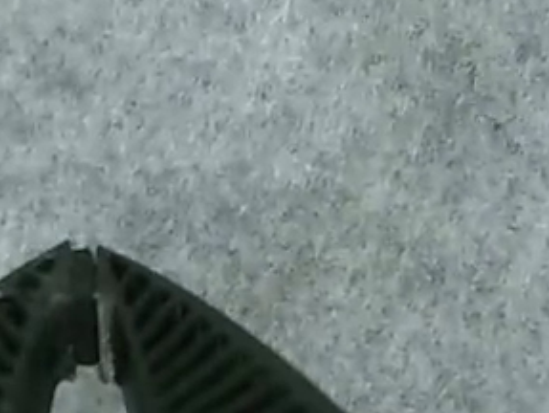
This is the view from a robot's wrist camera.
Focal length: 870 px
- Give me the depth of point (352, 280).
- 180 mm
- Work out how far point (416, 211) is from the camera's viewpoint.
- 185 mm
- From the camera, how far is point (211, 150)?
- 162 mm
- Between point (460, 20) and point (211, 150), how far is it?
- 62 mm
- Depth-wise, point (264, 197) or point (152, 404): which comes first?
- point (152, 404)
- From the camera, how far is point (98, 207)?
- 153 mm
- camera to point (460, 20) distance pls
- 185 mm
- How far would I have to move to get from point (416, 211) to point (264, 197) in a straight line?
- 35 mm
